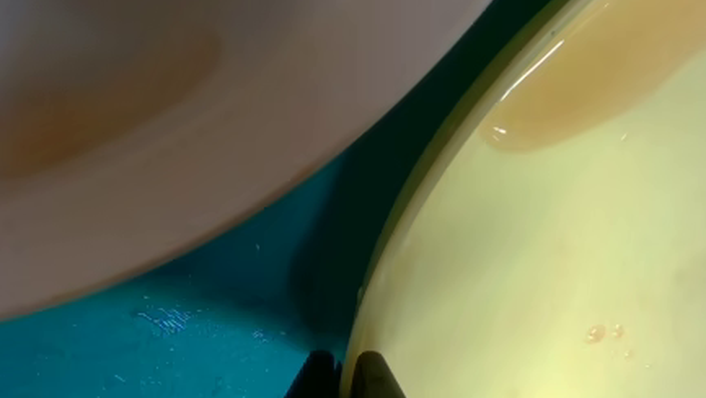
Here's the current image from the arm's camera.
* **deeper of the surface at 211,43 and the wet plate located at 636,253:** wet plate located at 636,253
